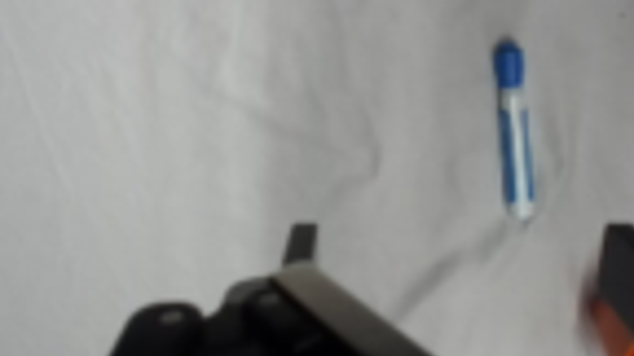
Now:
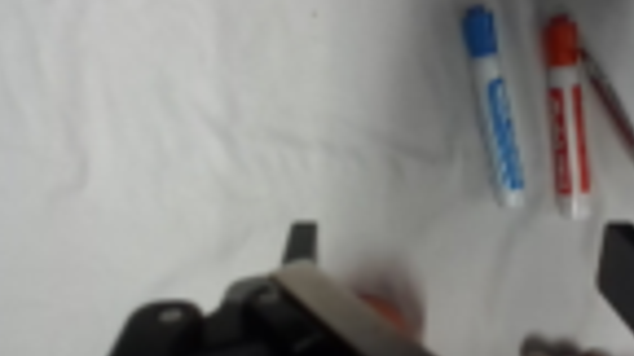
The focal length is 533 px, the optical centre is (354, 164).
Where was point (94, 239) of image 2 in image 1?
[372, 218]
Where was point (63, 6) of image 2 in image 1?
[372, 3]
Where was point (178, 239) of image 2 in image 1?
[454, 219]
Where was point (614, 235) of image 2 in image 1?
on the gripper
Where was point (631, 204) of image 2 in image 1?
out of view
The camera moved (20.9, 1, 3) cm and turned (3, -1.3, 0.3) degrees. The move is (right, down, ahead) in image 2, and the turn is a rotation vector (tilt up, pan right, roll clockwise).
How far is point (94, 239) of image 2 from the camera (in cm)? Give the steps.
In image 1: (372, 218)
Lens distortion: small
Corrected for the turn = (372, 218) rotated by (-3, 1.3, -0.3) degrees = (385, 246)
Parallax in x = 385 − 94 = 291 px
Pixels from centre = 385 − 354 = 31 px
Depth = (focal length × move right − pixels from centre × move ahead) / parallax = (533 × 20.9 − 31 × 3) / 291 = (11139.7 − 93) / 291 = 11046.7 / 291 = 38.0 cm
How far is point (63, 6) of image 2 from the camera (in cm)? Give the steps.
In image 1: (372, 3)
Lens distortion: small
Corrected for the turn = (372, 3) rotated by (-3, 1.3, -0.3) degrees = (383, 33)
Parallax in x = 383 − 63 = 320 px
Pixels from centre = 383 − 354 = 29 px
Depth = (focal length × move right − pixels from centre × move ahead) / parallax = (533 × 20.9 − 29 × 3) / 320 = (11139.7 − 87) / 320 = 11052.7 / 320 = 34.5 cm
